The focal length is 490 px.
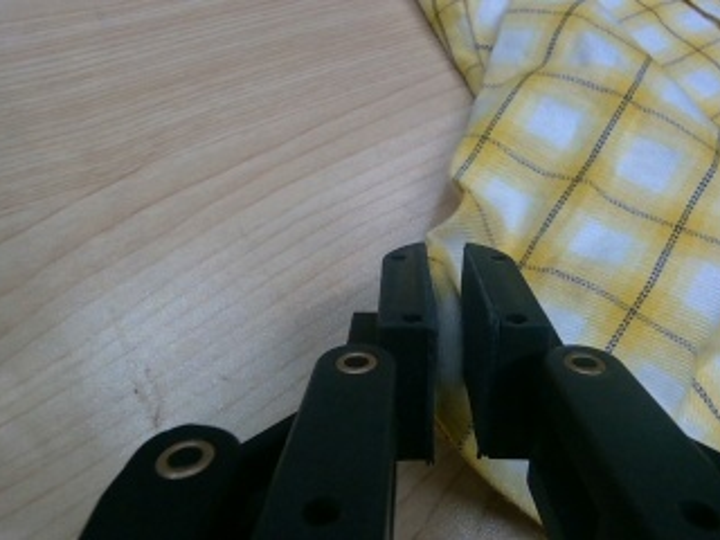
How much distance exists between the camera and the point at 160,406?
0.377 ft

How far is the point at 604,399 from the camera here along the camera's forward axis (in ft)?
0.203

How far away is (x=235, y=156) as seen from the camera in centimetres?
15.2

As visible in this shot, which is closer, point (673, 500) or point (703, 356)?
point (673, 500)

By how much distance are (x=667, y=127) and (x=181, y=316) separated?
0.481 feet

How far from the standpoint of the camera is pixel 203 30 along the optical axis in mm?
180

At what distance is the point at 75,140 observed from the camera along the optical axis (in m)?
0.152

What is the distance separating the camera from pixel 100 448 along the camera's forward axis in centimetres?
11.0

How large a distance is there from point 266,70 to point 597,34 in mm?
113

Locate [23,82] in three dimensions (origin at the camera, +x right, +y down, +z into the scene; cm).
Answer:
(-10.6, -6.0, 16.3)

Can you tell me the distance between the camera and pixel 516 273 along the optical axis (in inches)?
3.63

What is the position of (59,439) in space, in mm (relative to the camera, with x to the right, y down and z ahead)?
(-65, 37, 111)

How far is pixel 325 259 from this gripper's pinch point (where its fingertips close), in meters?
0.038

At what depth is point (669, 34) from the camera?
0.197 meters

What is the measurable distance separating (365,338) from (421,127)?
98 millimetres

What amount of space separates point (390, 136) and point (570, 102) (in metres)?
0.056

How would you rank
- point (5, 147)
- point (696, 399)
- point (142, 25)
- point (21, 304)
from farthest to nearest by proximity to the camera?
point (142, 25)
point (5, 147)
point (21, 304)
point (696, 399)

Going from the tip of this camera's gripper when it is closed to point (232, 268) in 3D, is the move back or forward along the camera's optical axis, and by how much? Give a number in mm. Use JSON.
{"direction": "forward", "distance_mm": 21}

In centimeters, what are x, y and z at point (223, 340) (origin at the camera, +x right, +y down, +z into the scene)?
(-3.3, 1.8, 12.3)

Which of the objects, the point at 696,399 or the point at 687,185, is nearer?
the point at 696,399

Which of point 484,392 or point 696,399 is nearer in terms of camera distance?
point 484,392

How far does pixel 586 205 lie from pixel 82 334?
5.22 inches

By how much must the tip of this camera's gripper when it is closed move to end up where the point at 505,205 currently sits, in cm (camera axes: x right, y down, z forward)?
(2.1, -2.5, 1.7)

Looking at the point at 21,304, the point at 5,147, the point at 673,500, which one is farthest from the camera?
the point at 5,147

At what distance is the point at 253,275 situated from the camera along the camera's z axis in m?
0.133

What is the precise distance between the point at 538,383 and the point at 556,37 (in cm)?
13.5

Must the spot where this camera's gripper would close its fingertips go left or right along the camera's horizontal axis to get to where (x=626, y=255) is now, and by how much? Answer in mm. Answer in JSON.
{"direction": "right", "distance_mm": 49}
